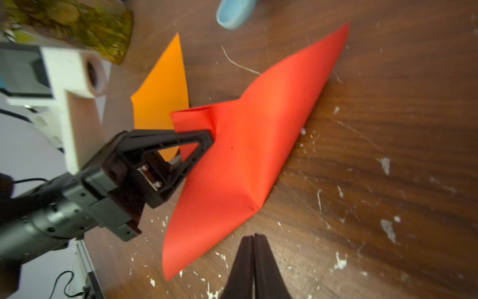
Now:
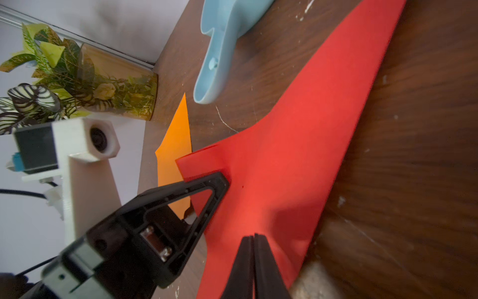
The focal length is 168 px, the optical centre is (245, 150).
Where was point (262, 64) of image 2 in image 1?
[279, 8]
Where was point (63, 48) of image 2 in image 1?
out of view
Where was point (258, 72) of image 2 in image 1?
[273, 14]
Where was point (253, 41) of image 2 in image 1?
out of view
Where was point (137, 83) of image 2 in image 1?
[107, 15]
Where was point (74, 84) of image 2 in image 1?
out of view
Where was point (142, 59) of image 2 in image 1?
out of view
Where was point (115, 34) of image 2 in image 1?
out of view
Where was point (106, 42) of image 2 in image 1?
out of view
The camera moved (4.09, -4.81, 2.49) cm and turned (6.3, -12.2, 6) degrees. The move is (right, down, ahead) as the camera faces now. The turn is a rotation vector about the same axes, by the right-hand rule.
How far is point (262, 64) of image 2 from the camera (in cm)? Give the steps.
In image 1: (279, 8)
Lens distortion: small, but non-square pixels can throw off triangulation
Estimated depth ≈ 14.5 cm
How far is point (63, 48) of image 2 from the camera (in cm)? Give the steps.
In image 1: out of view, so can't triangulate
Estimated depth ≈ 37.2 cm
